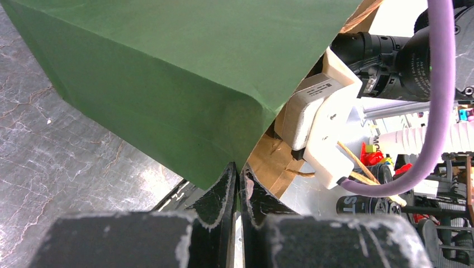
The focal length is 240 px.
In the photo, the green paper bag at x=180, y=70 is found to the left of the gripper.
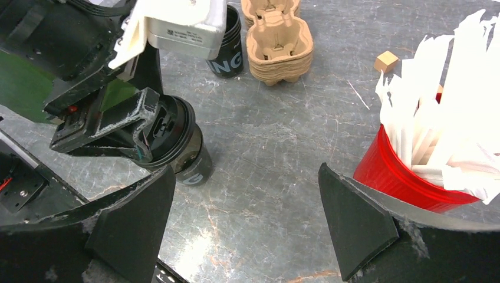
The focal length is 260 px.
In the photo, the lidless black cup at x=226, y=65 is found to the left of the gripper.
